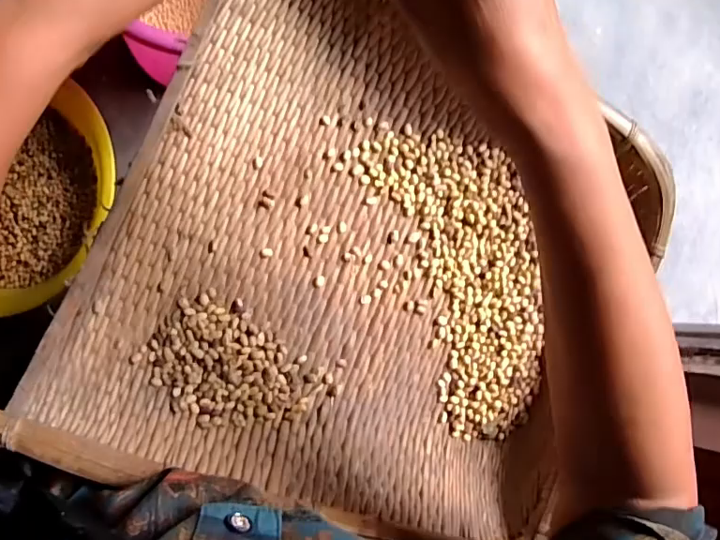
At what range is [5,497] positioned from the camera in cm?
30.5

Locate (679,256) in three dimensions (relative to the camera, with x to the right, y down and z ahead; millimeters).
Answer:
(772, -19, 1239)

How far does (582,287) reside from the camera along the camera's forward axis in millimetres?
232

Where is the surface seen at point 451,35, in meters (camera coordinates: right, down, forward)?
(0.036, -0.088, 0.204)

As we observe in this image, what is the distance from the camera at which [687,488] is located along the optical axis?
25.0cm

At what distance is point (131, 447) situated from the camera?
1.187ft

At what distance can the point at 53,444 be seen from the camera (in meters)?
0.330

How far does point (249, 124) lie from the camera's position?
16.77 inches

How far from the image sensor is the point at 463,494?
0.444m

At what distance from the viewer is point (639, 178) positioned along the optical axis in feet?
1.424

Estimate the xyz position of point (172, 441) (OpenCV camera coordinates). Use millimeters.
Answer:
(-129, 122, 379)

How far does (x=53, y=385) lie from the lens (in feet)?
1.183

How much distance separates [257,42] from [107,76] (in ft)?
1.650
